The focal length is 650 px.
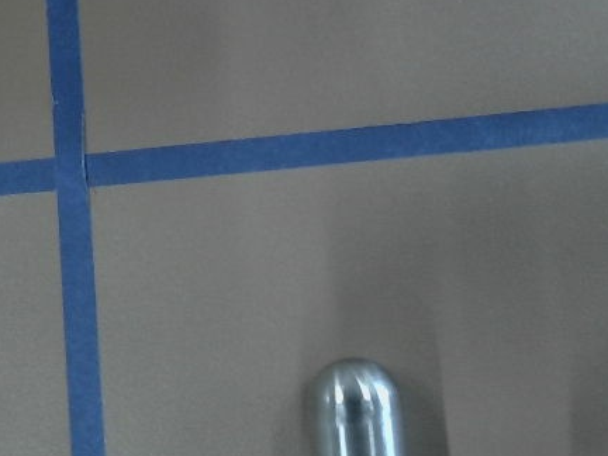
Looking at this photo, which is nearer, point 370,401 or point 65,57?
point 370,401

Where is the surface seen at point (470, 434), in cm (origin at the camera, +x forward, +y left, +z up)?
(18.0, -4.5, -5.6)

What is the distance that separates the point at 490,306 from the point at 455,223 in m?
0.025

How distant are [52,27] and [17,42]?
0.012 m

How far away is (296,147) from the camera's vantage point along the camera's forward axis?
0.187m

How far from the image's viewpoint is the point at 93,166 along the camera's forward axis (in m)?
0.192

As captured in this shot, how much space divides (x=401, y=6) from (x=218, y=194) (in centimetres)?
7.5

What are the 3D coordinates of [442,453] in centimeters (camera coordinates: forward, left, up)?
(18.1, -3.8, -6.1)

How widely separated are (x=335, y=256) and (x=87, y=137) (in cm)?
8.1

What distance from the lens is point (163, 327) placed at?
0.189m

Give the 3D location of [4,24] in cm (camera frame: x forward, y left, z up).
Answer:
(19.6, 9.0, 6.1)

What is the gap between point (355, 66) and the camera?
18.6 centimetres

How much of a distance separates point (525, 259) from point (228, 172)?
87mm

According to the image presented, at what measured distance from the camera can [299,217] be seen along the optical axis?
18.6 centimetres

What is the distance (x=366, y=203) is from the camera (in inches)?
7.26

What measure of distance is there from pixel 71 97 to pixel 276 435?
115 millimetres

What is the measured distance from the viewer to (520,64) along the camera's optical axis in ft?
0.595

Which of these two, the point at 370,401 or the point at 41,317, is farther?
the point at 41,317

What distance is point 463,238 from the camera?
18.2cm

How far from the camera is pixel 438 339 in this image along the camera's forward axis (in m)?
0.182
